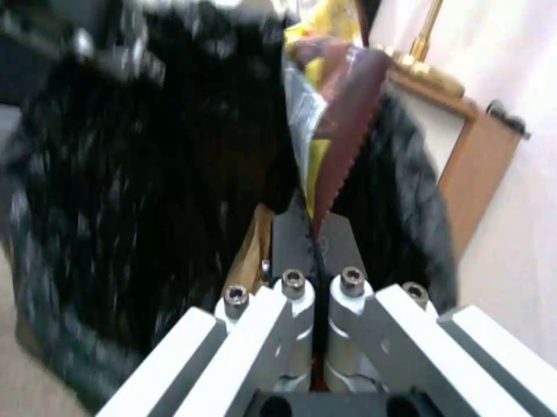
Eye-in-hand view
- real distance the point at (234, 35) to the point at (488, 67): 29.5 inches
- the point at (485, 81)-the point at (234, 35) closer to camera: the point at (234, 35)
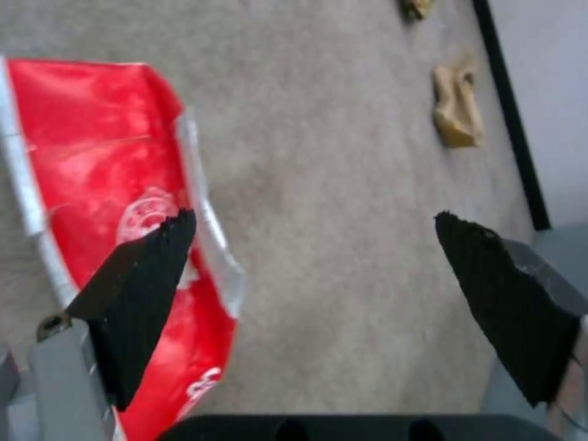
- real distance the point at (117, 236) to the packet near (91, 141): 1.7 inches
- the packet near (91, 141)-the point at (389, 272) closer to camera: the packet near (91, 141)
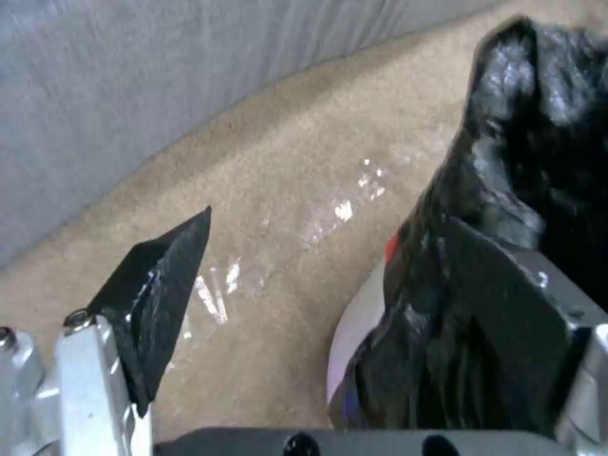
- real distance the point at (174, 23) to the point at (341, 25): 10.8 inches
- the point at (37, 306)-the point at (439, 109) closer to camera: the point at (37, 306)
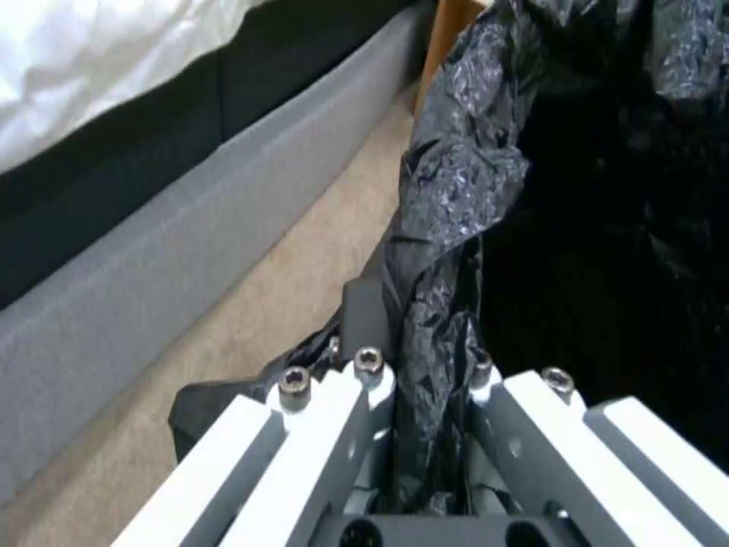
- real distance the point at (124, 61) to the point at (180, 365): 13.5 inches
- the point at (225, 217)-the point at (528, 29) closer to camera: the point at (528, 29)
